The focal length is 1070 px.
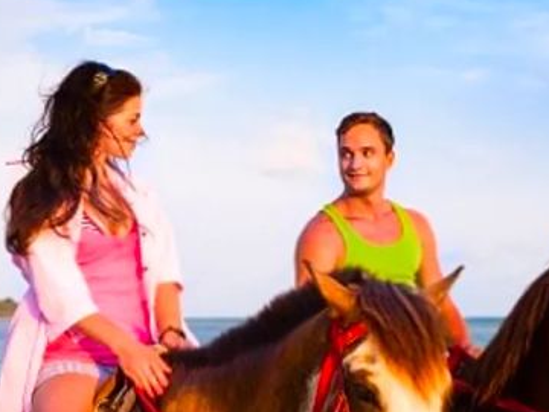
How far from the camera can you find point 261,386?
329 centimetres

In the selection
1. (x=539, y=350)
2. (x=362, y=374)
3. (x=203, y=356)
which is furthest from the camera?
(x=539, y=350)

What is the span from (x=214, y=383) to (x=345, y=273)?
0.65 m

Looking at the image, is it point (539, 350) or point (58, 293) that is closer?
point (58, 293)

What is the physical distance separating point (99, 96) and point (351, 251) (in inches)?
52.1

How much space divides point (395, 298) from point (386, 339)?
0.13 m

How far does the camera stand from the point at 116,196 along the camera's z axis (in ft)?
12.9

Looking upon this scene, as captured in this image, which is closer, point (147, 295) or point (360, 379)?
point (360, 379)

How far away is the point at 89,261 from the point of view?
3908mm

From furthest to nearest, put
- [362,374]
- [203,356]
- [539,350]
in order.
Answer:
[539,350] → [203,356] → [362,374]

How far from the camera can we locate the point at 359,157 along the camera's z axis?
190 inches

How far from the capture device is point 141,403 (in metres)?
3.58

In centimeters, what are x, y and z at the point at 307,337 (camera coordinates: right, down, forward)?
(10, 39, 315)

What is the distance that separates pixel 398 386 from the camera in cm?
273

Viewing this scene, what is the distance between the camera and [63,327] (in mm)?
3575

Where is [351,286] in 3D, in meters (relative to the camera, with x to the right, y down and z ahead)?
(0.21, 0.22, 2.98)

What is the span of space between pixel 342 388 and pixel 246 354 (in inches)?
25.7

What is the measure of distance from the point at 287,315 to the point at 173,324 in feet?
2.57

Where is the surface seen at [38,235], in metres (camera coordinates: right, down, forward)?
(-0.78, 0.10, 3.66)

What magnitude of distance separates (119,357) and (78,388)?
7.3 inches

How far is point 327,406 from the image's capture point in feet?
9.61

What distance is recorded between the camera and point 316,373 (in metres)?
3.06
